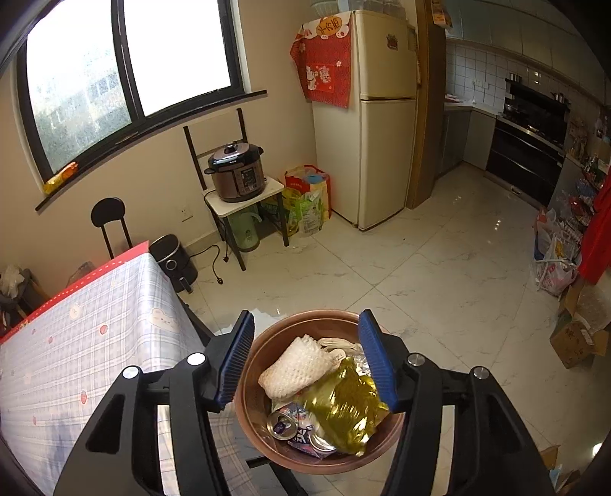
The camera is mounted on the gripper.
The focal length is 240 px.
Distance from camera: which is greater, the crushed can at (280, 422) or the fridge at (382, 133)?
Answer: That would be the fridge.
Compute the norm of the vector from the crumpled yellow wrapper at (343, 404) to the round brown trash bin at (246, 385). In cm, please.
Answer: Approximately 14.3cm.
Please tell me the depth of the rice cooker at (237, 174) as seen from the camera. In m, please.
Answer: I'd say 1.029m.
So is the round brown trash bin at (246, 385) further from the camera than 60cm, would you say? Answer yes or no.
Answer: no
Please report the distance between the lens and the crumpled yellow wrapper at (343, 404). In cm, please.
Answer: That's 26.4cm.
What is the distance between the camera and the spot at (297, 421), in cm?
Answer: Somewhere near 29.2cm.
